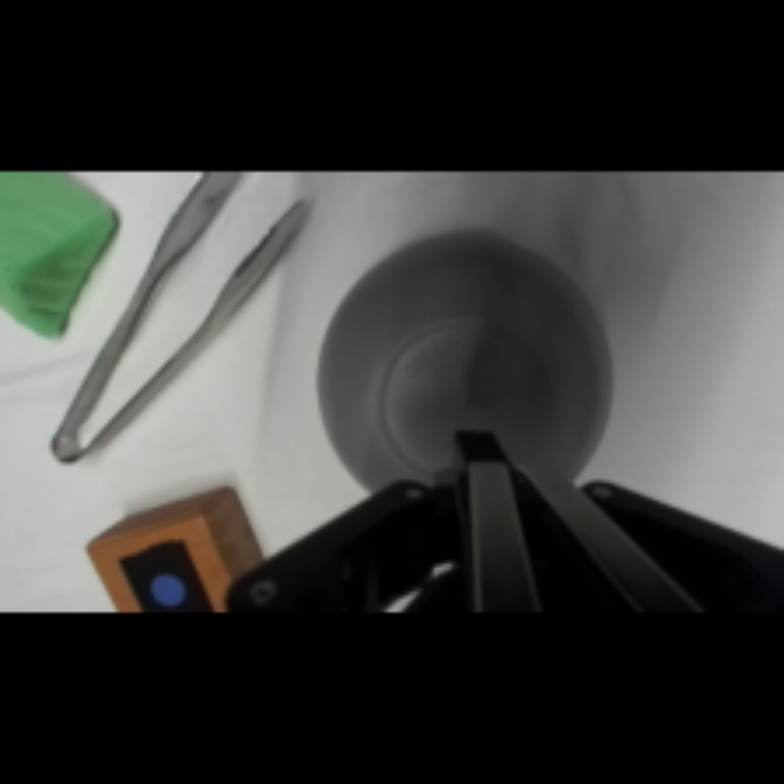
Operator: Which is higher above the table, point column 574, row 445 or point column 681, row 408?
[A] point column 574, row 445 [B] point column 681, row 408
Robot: [A] point column 574, row 445
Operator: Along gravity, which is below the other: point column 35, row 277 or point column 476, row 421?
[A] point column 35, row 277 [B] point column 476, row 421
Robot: [A] point column 35, row 277
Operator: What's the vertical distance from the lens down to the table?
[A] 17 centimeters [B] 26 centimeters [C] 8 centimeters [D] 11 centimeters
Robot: [B] 26 centimeters
